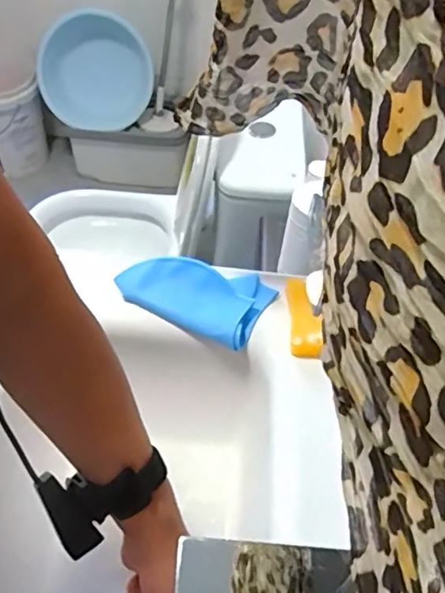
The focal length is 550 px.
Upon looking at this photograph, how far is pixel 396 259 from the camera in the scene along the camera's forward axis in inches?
8.83

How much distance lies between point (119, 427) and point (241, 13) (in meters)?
0.361

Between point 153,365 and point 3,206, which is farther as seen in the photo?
point 153,365

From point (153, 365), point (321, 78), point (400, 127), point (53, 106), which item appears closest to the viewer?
point (400, 127)

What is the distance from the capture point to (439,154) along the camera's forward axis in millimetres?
183

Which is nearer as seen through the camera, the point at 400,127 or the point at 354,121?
the point at 400,127

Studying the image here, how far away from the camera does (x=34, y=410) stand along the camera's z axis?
420 mm

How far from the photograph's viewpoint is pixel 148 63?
6.072 ft

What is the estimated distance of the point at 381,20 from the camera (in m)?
0.243

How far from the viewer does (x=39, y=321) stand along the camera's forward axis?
1.253 ft

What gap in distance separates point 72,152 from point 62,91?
0.220 meters

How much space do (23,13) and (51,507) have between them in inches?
73.67

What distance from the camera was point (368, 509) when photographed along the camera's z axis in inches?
12.58

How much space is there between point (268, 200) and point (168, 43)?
45.95 inches

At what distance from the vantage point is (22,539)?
1.956 feet

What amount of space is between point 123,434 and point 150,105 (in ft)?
5.714

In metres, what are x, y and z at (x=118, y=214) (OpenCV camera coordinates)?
(-0.293, -0.228, 1.526)

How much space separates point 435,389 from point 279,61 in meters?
0.410

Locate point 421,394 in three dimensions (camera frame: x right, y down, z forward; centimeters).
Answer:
(7.7, 3.8, 21.7)

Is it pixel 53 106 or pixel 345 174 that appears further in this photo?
pixel 53 106

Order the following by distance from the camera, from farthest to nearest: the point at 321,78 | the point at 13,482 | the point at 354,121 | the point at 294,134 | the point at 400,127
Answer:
the point at 294,134 > the point at 13,482 > the point at 321,78 > the point at 354,121 > the point at 400,127

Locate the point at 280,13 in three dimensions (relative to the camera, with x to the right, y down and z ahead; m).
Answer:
(0.051, -0.247, 0.483)

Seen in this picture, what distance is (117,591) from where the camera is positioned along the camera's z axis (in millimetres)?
602
